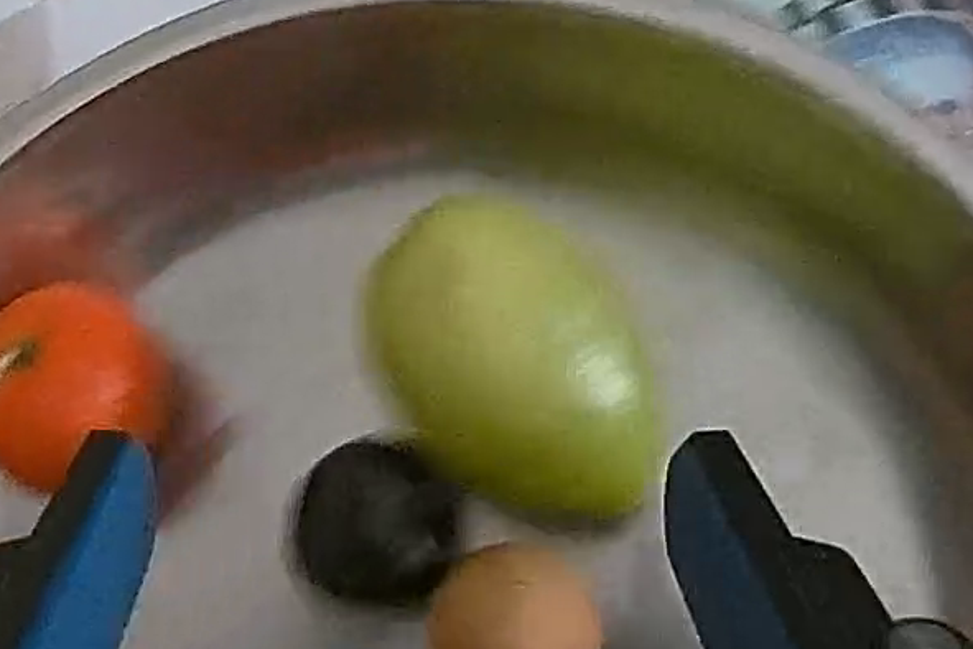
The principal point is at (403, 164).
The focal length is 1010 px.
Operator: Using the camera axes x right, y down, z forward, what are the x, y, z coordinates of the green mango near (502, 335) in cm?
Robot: (1.4, 2.0, 14.0)
